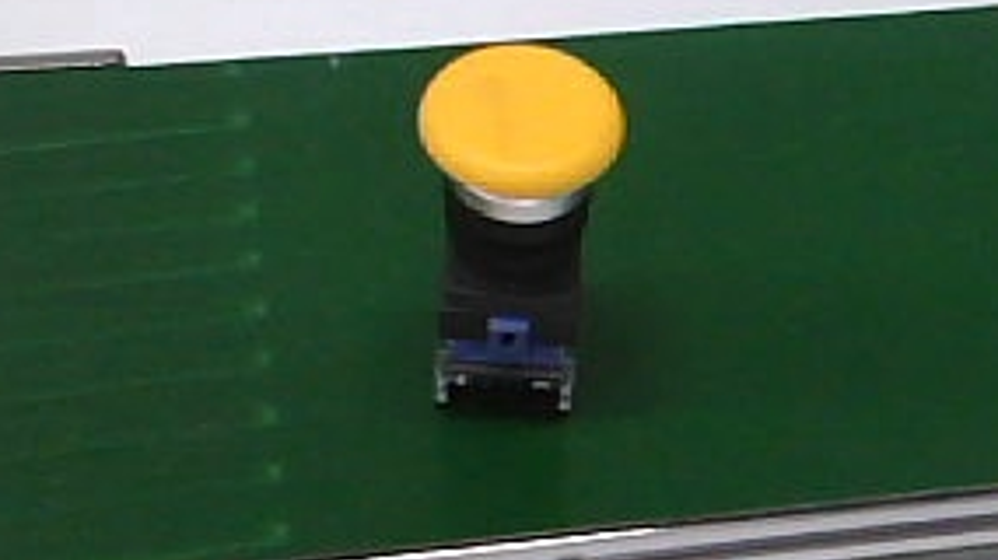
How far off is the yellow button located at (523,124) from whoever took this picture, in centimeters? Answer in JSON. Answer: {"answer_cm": 32.4}
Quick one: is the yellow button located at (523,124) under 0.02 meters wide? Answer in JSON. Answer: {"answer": false}
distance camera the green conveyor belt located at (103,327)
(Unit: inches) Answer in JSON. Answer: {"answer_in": 14.9}
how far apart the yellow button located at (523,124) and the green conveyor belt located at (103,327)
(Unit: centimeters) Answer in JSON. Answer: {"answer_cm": 11.5}
